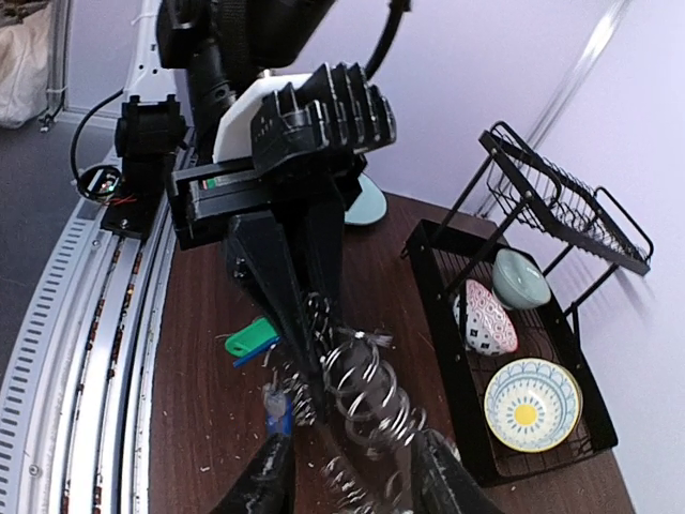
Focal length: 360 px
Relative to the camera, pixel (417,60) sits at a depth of 0.615 meters.
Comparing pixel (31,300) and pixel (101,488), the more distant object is pixel (31,300).
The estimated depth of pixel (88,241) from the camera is 0.371 meters.
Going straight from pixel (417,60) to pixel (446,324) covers 0.487 meters.
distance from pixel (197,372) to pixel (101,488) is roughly 0.155 meters
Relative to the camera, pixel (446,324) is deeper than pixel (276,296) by 0.289 meters.
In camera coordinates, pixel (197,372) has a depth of 0.333 meters.
